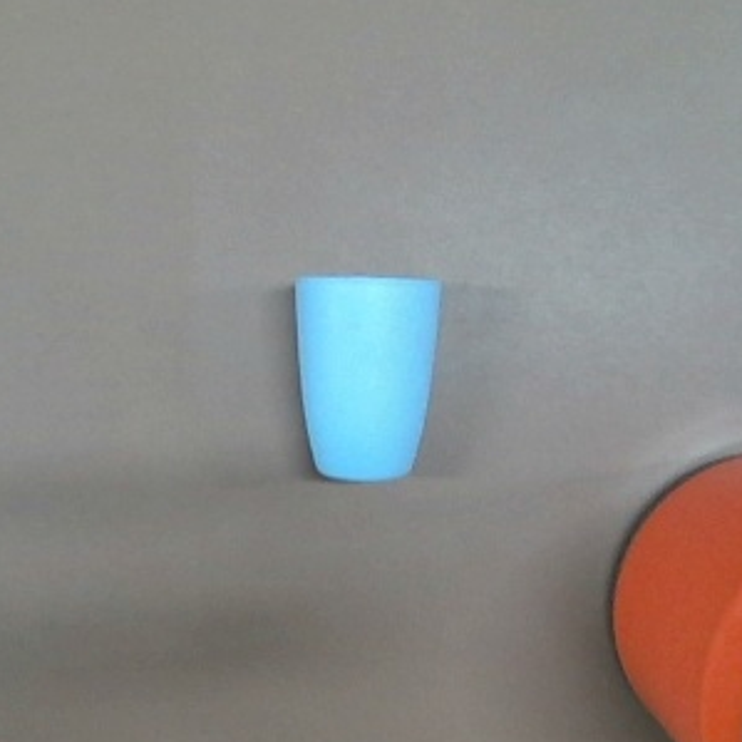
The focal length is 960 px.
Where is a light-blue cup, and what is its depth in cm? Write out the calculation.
Pixel: (363, 328)
Opposite edges: (368, 276), (368, 480)
Span in pixels = 480 − 276 = 204 px
Real span ≈ 10.7 cm
Depth = focal length × real span ÷ span in pixels = 960 × 10.7 ÷ 204 = 50.4 cm
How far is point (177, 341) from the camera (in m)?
0.554
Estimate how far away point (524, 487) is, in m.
0.561
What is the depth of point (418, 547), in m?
0.568
